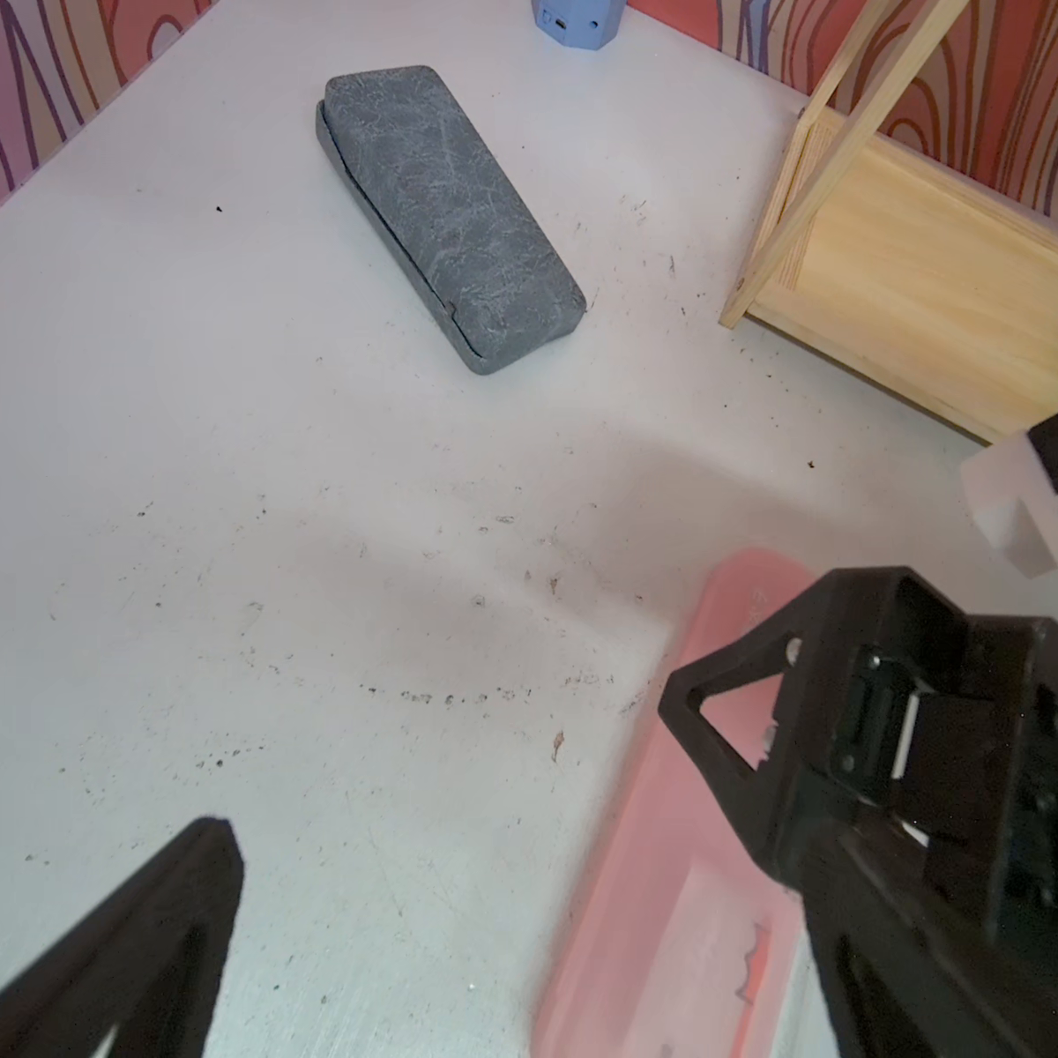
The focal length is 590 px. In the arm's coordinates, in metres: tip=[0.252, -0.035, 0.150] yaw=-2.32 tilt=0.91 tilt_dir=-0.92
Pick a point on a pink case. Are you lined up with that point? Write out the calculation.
Pink case: pixel (674, 967)
Spot straight below the gripper: (450, 826)
Error right in the picture ~ 0.084 m
Error up in the picture ~ -0.045 m
Picture right, in the arm's axes = (cos(yaw), sin(yaw)) = (cos(-2.32), sin(-2.32)) = (-0.681, -0.732)
Picture up, in the arm's axes = (-sin(yaw), cos(yaw)) = (0.732, -0.681)
Move = error right * picture right + error up * picture up = 0.084 * (-0.681, -0.732) + (-0.045) * (0.732, -0.681) = (-0.090, -0.031) m
Target = tip + move = (0.252, -0.035) + (-0.090, -0.031) = (0.162, -0.066) m
Distance to move = sqrt((-0.090)**2 + (-0.031)**2) = 0.095 m
Lined up (within 0.02 m)? 0.095 >= 0.02, so no
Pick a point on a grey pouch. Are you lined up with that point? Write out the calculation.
Grey pouch: pixel (432, 189)
Spot straight below the gripper: (450, 826)
Error right in the picture ~ -0.025 m
Error up in the picture ~ 0.262 m
Picture right, in the arm's axes = (cos(yaw), sin(yaw)) = (cos(-2.32), sin(-2.32)) = (-0.681, -0.732)
Picture up, in the arm's axes = (-sin(yaw), cos(yaw)) = (0.732, -0.681)
Move = error right * picture right + error up * picture up = -0.025 * (-0.681, -0.732) + 0.262 * (0.732, -0.681) = (0.209, -0.160) m
Target = tip + move = (0.252, -0.035) + (0.209, -0.160) = (0.461, -0.195) m
Distance to move = sqrt(0.209**2 + (-0.160)**2) = 0.263 m
Lined up (within 0.02 m)? 0.263 >= 0.02, so no
